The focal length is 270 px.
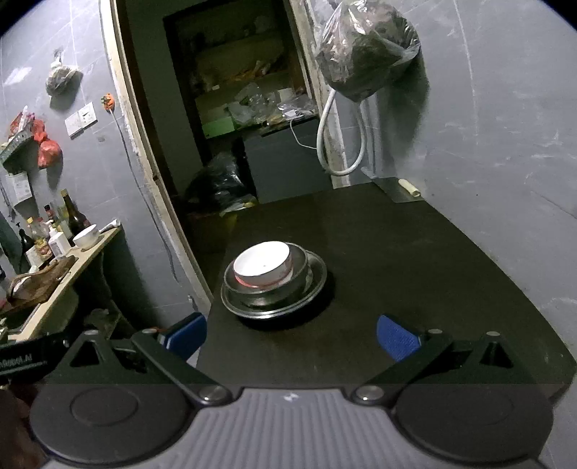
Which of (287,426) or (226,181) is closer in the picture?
(287,426)

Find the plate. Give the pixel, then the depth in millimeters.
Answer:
(317, 285), 370 millimeters

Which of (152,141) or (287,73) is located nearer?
(152,141)

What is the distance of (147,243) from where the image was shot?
1069mm

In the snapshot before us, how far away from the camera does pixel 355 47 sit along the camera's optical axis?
1.339 ft

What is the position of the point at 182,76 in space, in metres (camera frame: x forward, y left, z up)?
(1.714, 0.904, 1.413)

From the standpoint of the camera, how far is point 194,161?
2.02m

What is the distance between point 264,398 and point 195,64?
2382 mm

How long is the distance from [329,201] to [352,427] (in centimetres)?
67.7

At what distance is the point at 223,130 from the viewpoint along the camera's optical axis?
1.92m

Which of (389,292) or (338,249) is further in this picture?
(338,249)

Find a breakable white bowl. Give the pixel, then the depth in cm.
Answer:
[262,266], 36.7 cm

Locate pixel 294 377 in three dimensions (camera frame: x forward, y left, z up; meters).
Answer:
(0.287, -0.002, -0.150)

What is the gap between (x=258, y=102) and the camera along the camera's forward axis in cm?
191.9

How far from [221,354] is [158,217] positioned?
87.4 cm

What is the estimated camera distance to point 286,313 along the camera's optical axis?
0.34 metres

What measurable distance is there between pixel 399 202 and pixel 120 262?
1205mm

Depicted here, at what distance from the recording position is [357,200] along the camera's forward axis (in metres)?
0.66

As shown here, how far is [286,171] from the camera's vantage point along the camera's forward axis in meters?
1.35
